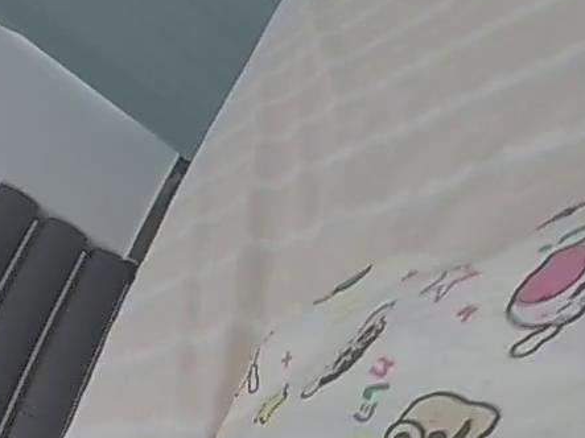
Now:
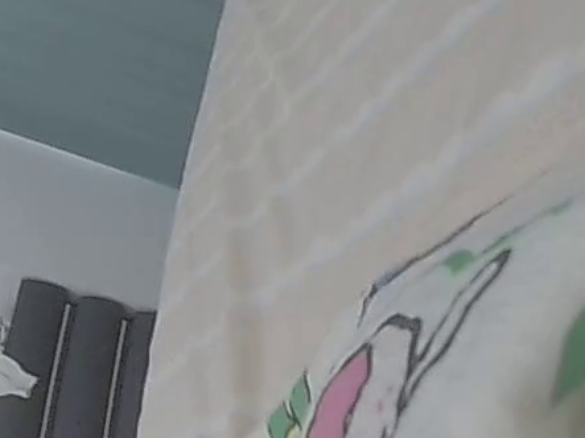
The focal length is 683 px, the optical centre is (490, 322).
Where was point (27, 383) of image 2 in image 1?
out of view
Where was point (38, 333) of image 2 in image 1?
[0, 238]
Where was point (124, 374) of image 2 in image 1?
[71, 301]
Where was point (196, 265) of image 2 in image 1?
[208, 209]
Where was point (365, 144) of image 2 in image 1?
[395, 152]
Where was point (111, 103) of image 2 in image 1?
[137, 48]
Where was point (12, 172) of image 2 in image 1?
[23, 81]
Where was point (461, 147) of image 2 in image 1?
[472, 173]
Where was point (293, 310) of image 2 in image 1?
[302, 261]
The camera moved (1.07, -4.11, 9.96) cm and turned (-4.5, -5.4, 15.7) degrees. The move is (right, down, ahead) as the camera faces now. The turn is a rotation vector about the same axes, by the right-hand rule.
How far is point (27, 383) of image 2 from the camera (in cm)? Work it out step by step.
Match in image 1: out of view, so can't triangulate
Depth by eye ~ 173.6 cm
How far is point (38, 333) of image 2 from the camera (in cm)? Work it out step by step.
Match in image 1: (0, 238)
Lens distortion: too large to triangulate
Depth by eye ~ 182.2 cm
